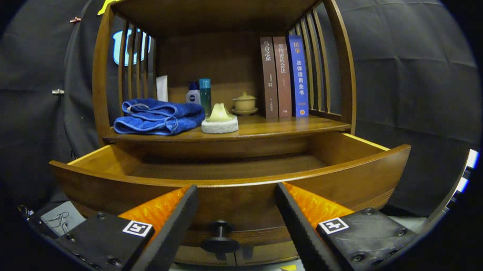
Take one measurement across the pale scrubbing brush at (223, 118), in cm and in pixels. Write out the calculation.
Physical size ≈ 6.2 cm
Edge pixels: (206, 118), (237, 118)
Size in the image = 237 − 206 = 31 px
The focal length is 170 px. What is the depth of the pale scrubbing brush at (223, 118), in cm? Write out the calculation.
Distance from the camera = focal length × physical size ÷ size in the image = 170 × 6.2 ÷ 31 = 34.0 cm
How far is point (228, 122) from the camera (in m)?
0.332
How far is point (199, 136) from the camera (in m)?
0.314
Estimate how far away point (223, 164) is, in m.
0.424
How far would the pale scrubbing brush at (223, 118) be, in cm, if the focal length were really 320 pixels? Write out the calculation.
Distance from the camera = focal length × physical size ÷ size in the image = 320 × 6.2 ÷ 31 = 64.0 cm
